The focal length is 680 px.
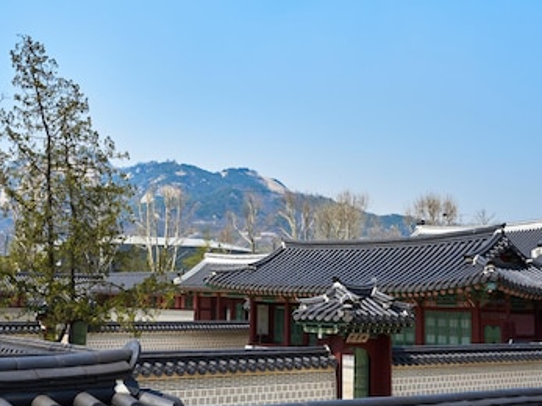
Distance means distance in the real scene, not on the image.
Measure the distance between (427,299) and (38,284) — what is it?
13374 mm

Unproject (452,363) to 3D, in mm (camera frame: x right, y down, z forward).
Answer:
(4427, 3951, 17381)

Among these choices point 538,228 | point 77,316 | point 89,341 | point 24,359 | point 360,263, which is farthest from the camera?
point 538,228

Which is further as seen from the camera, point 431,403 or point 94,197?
point 94,197

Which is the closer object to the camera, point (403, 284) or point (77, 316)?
point (77, 316)

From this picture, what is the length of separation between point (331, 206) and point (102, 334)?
37955mm

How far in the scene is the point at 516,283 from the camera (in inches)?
887

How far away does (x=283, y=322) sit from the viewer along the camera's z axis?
26303 mm

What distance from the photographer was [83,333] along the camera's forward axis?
54.2 feet

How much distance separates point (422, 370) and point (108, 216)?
8272 mm

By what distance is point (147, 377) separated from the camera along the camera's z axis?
12911 mm

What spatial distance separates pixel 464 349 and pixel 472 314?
16.7ft

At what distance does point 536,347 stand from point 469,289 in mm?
2749

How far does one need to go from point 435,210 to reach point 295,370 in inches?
1988

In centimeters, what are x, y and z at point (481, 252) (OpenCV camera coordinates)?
(691, 163, 2338)

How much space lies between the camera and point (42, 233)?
15.2m

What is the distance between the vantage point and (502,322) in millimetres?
23226

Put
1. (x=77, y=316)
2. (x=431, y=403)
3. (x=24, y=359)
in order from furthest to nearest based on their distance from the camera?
(x=77, y=316), (x=431, y=403), (x=24, y=359)

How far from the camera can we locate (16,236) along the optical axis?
15.6 metres

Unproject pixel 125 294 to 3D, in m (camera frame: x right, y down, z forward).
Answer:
(-3.52, 2.22, 16.26)

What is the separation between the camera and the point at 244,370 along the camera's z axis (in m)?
14.4

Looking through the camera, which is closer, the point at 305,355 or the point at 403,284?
the point at 305,355

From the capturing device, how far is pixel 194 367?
1374 cm
